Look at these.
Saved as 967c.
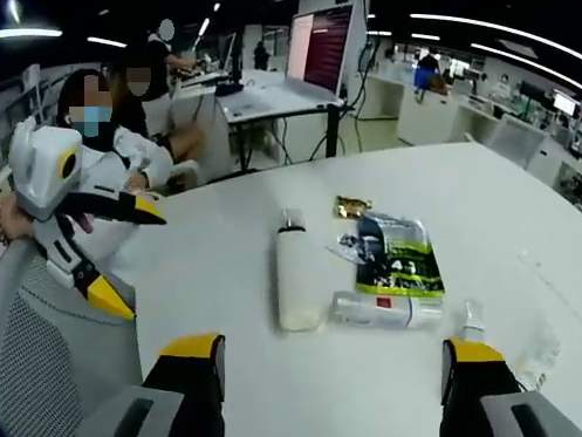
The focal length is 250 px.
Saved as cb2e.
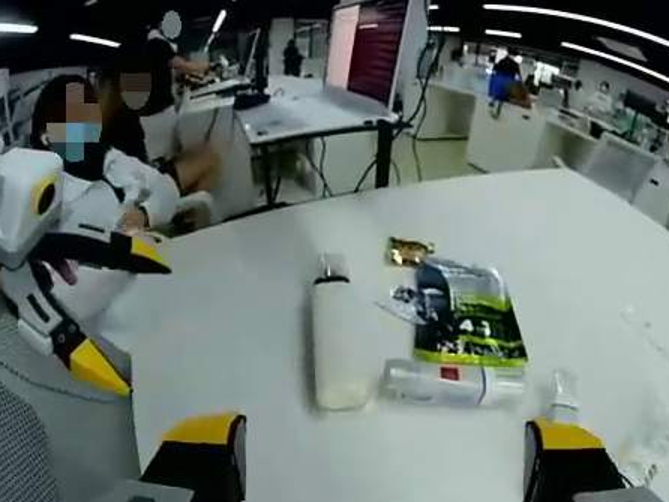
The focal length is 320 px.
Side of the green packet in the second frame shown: right.
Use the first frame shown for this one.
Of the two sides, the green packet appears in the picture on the right.
